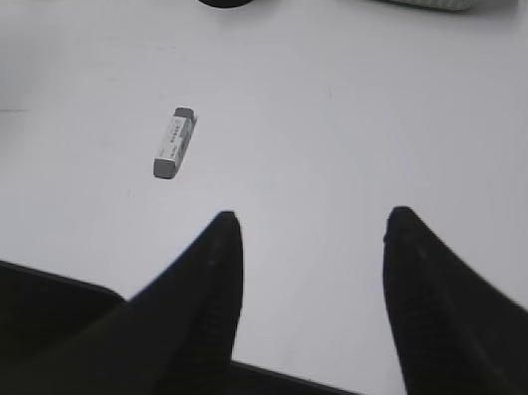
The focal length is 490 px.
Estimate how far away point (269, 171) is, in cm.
38.0
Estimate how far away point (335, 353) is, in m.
0.306
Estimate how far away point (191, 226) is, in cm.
35.2
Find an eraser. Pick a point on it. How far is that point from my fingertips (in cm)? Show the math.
Where the fingertips would meet: pixel (316, 249), depth ≈ 12.1 cm
Eraser: pixel (173, 145), depth ≈ 37.9 cm
Forward = object depth − fingertip depth = 37.9 − 12.1 = 25.8 cm
Right of the fingertips ≈ -11.3 cm
Down from the fingertips ≈ -2.6 cm
Distance = √(forward² + right² + down²) = √(25.8² + (-11.3)² + (-2.6)²) = 28.3 cm
